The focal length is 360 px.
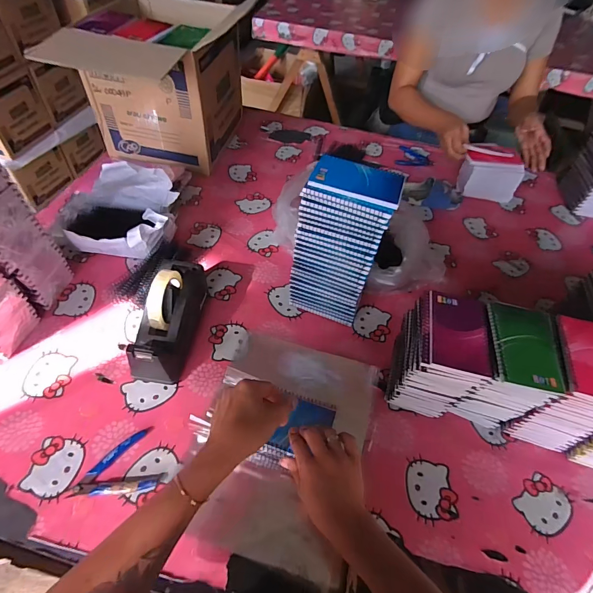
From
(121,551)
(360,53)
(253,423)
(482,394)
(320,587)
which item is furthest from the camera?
(360,53)

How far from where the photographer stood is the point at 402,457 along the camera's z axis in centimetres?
57.7

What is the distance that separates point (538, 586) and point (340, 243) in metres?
0.546

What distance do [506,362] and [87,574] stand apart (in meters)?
0.517

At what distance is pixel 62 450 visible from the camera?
54.7cm

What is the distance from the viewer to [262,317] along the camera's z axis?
0.718 meters

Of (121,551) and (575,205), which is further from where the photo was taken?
(575,205)

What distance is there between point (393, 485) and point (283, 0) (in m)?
2.678

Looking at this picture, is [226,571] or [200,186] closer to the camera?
[226,571]

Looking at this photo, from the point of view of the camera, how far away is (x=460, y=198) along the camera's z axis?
962 millimetres

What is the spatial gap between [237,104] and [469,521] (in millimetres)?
1139

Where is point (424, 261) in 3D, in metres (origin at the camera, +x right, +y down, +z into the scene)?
(0.280, -0.076, 0.793)

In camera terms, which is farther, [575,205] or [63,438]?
[575,205]

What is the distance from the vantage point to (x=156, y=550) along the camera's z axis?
0.337 m

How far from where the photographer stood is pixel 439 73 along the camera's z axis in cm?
105.0

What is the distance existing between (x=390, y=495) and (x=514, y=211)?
0.841 meters

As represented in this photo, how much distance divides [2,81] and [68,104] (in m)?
0.361

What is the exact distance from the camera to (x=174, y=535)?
353 millimetres

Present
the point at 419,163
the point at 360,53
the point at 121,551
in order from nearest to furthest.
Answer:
the point at 121,551
the point at 419,163
the point at 360,53

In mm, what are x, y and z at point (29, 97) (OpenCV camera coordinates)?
(-1331, -993, 1814)

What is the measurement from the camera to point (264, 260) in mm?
813

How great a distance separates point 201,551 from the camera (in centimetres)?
48.9

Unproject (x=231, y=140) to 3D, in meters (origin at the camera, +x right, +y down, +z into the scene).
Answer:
(-0.198, -0.473, 1.106)
